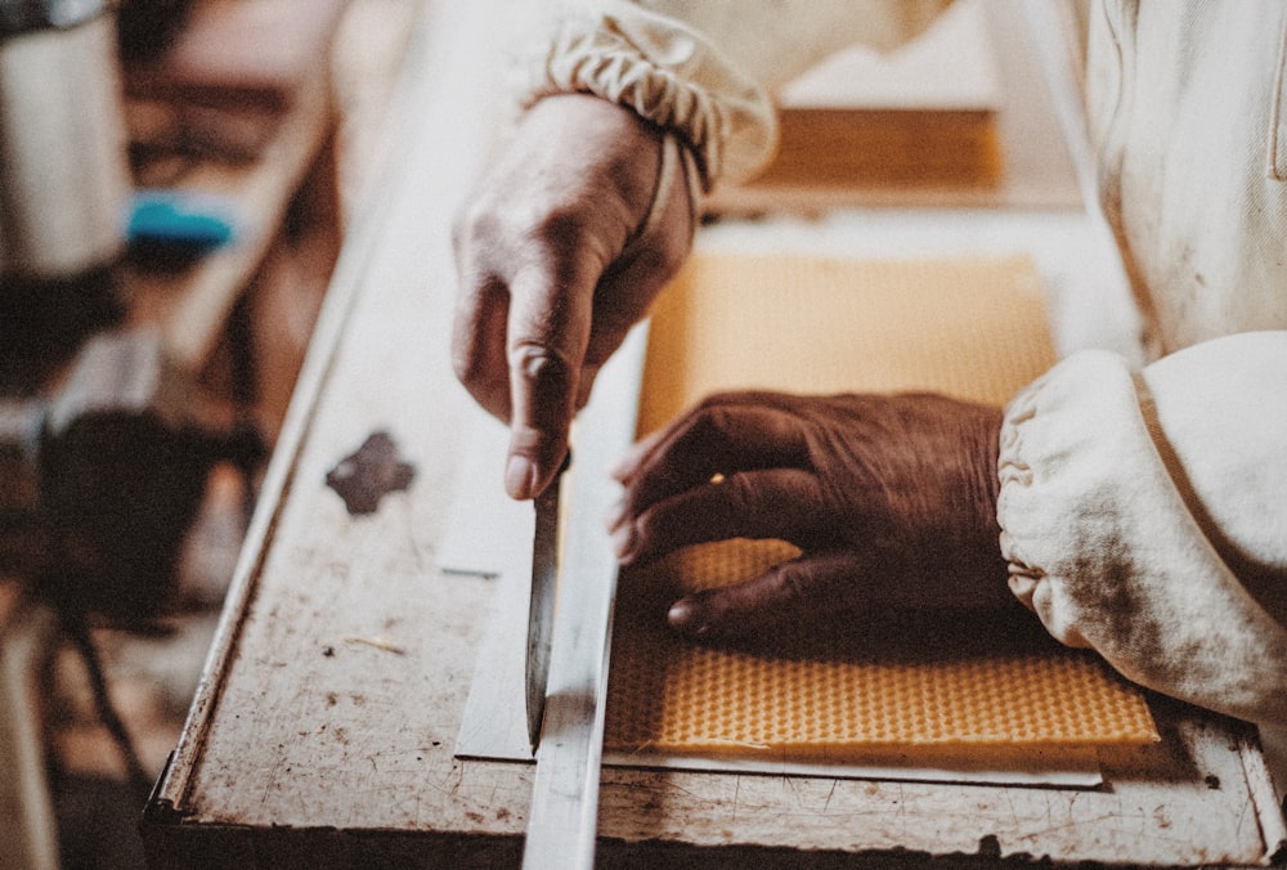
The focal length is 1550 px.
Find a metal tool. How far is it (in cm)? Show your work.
Position in the image: (542, 600)
Edges: (532, 747), (570, 453)
Size in the image = sqrt((570 - 532)^2 + (747 - 453)^2) = 296 px
Real size: about 12.1 cm
Distance from the camera = focal length * real size / size in the image = 1550 * 12.1 / 296 = 63.4 cm
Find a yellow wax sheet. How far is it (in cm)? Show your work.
Position in the image: (883, 649)
Edges: (821, 259), (871, 757)
Size in the image = sqrt((871 - 821)^2 + (757 - 259)^2) = 501 px
Real size: about 21.0 cm
Distance from the camera = focal length * real size / size in the image = 1550 * 21.0 / 501 = 65.0 cm
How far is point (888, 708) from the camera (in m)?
0.623
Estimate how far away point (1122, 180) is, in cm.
70.1
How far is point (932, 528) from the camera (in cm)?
63.9
